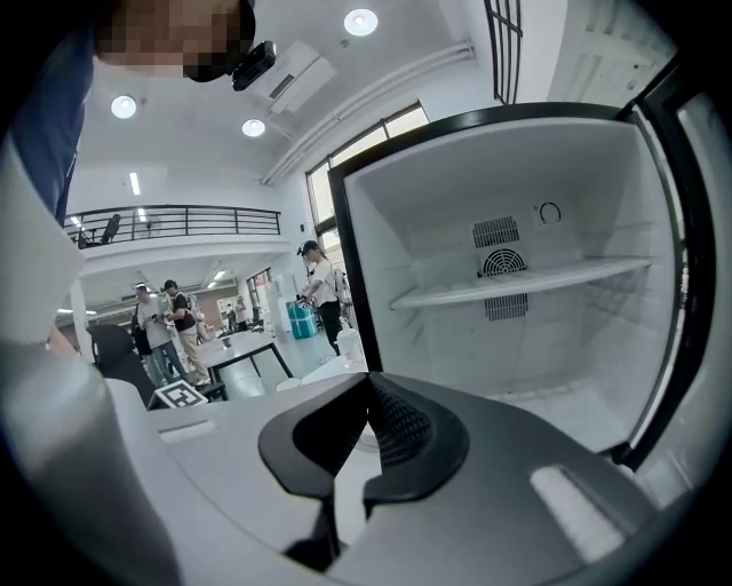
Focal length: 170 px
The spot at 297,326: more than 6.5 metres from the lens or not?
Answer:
No.
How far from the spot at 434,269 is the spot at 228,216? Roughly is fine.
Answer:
Approximately 5.0 metres.
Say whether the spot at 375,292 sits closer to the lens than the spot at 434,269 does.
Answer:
Yes.
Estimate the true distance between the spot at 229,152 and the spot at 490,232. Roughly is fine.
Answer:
Approximately 5.4 metres.
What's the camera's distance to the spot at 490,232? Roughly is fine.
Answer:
Approximately 0.3 metres.
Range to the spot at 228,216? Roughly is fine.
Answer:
Approximately 3.4 metres.
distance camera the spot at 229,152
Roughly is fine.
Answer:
Approximately 2.8 metres.
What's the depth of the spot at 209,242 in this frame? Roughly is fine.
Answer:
Approximately 3.1 metres.
